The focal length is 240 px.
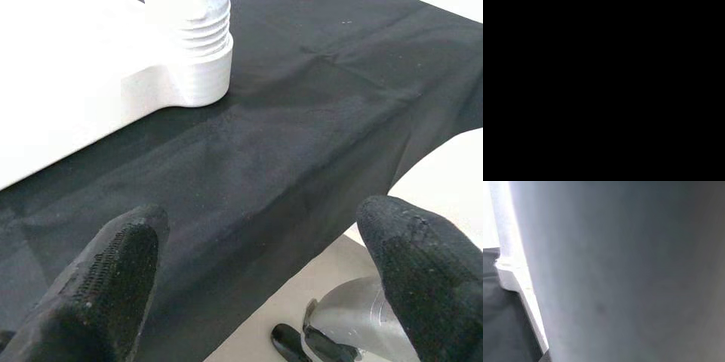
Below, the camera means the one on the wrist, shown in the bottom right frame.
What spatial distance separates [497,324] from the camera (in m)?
0.358

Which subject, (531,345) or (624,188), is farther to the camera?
(531,345)

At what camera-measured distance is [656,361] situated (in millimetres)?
51

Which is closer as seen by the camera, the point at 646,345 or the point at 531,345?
the point at 646,345

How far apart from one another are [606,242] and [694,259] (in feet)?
0.054

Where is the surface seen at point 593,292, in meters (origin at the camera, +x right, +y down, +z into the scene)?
(-0.002, 0.004, 0.050)

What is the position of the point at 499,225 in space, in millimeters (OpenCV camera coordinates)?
(-155, -68, 377)

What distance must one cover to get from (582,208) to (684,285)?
0.96 inches

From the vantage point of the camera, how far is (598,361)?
5.5 cm

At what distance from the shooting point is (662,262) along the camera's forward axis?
45mm

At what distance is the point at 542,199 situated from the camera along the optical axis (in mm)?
49

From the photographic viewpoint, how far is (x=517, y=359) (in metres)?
0.296

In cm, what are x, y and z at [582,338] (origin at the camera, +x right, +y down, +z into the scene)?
(-0.5, 1.6, 5.5)

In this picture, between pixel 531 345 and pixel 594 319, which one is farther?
pixel 531 345

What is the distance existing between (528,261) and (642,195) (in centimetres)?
3.2

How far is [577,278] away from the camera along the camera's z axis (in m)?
0.051

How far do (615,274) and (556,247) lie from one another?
1.4cm

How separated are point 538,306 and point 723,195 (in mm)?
49

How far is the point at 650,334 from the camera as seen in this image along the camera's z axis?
0.162 ft

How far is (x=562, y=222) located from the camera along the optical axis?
4.9cm

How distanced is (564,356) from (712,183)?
5.0 cm
